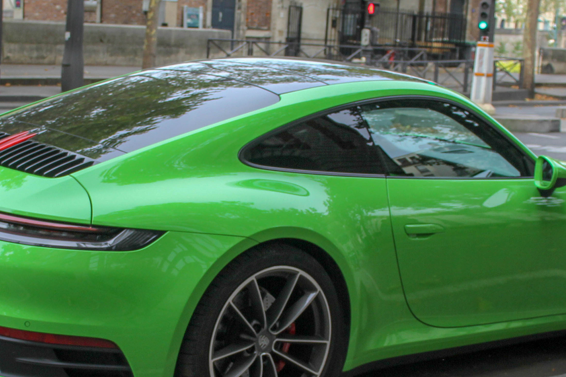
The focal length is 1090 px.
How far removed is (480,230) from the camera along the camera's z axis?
4888 millimetres

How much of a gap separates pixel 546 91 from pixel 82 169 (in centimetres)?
3153

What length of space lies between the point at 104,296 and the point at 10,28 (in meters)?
24.2

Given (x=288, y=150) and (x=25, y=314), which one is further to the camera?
(x=288, y=150)

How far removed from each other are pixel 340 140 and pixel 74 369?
1496mm

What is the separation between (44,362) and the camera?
3785 mm

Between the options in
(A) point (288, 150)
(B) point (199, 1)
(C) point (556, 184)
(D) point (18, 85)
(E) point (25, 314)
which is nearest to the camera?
(E) point (25, 314)

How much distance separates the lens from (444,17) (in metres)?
45.4

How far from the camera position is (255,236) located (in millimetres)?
4060

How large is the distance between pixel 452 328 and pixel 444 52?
133 ft

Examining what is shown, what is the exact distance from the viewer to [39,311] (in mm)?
3728

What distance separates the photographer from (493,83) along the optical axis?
82.5ft

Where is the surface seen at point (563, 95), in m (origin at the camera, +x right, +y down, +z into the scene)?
(8.24, -2.71, 32.81)

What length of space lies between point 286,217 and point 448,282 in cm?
101

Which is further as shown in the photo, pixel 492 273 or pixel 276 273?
pixel 492 273

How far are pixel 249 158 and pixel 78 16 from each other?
59.0 feet

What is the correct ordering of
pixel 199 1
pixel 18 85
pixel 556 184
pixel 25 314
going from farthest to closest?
pixel 199 1, pixel 18 85, pixel 556 184, pixel 25 314

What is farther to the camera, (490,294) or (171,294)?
(490,294)

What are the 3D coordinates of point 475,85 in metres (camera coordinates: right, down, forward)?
(3.84, -2.06, 22.26)

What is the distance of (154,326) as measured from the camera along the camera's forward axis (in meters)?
3.85

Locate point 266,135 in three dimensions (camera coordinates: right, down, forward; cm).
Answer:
(-7, -21, 435)

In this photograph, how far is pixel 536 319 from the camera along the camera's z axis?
17.4ft

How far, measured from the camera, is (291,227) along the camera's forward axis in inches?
164
